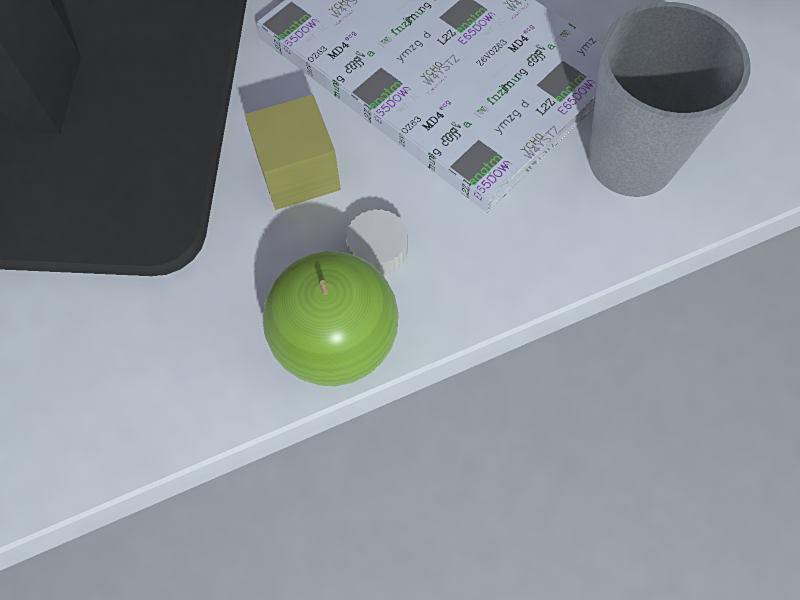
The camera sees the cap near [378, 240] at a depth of 16.9 inches.
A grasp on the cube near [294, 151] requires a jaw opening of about 1.5 inches.
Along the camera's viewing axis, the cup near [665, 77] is 17.3 inches out.
